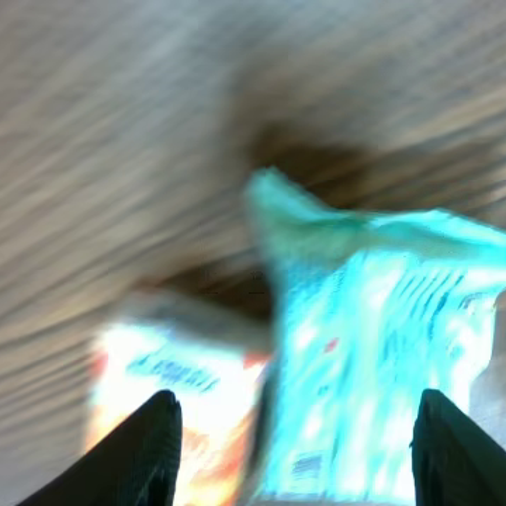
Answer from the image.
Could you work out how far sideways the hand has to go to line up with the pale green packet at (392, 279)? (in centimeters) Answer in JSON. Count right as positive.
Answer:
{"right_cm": 2.9}
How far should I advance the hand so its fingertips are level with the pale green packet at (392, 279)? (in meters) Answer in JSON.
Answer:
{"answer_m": 0.038}
